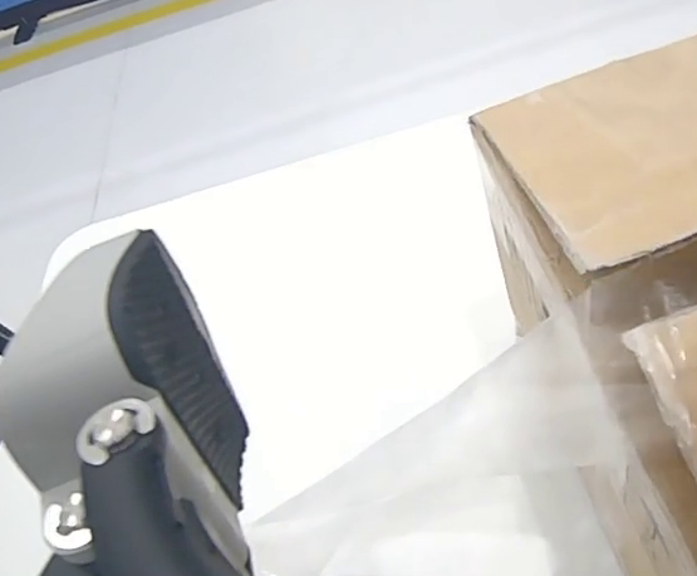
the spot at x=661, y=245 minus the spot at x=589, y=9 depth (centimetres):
-135.3
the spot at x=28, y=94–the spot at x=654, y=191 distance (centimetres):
234.5
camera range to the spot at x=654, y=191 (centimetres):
16.6
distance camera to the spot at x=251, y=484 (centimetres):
35.4
